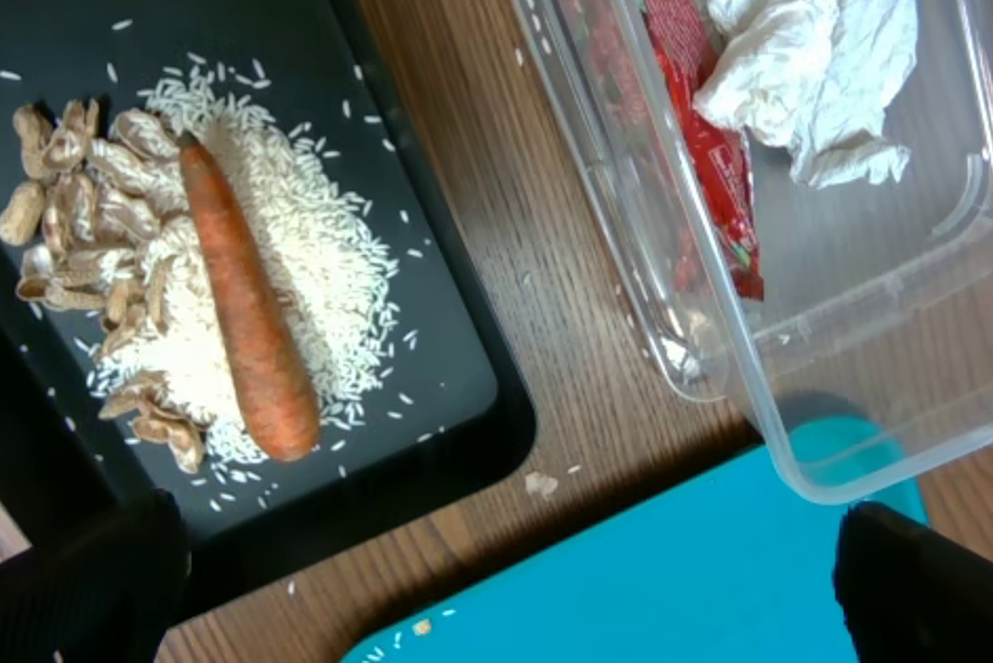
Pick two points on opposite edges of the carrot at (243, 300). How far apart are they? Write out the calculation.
Physical size ~ 12.8 cm
Edge pixels: (188, 133), (296, 458)
Size in pixels = sqrt((296 - 188)**2 + (458 - 133)**2) = 342 px
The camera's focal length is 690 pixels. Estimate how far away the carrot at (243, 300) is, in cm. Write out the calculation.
Depth = focal length * physical size / size in pixels = 690 * 12.8 / 342 = 25.8 cm
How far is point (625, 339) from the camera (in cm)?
30.4
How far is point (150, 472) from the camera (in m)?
0.28
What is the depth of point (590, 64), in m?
0.26
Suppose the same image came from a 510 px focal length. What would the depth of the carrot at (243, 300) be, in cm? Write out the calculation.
Depth = focal length * physical size / size in pixels = 510 * 12.8 / 342 = 19.1 cm
